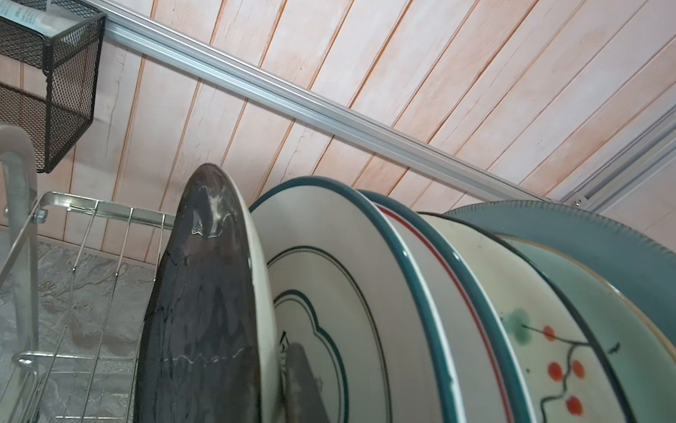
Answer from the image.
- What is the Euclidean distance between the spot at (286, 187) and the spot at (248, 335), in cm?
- Looks like 8 cm.
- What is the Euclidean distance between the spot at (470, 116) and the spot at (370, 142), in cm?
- Looks like 16 cm.
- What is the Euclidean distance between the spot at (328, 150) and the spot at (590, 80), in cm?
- Looks like 36 cm.
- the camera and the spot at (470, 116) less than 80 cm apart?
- Yes.
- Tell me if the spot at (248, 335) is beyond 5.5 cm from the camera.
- Yes.
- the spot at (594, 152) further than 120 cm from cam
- No.
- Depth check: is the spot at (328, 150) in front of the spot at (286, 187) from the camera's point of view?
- No.
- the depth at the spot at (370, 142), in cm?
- The depth is 47 cm.
